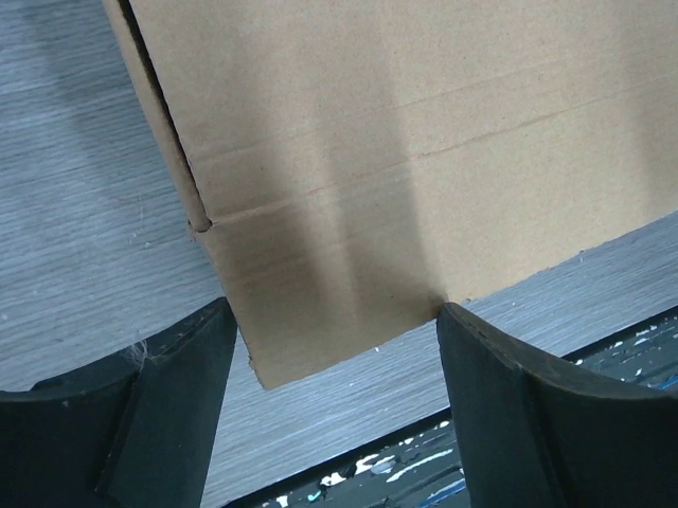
spatial distance the surface at column 418, row 103 to the surface at column 58, row 254:
160 mm.
depth to the surface at column 58, row 254:
176 mm.
the surface at column 293, row 413 depth:
237 mm.
distance from camera to the surface at column 532, row 260:
157 mm.
distance camera to the surface at column 111, row 428:
70 mm.
real distance the surface at column 324, row 149 to the surface at column 111, row 428:
88 mm.
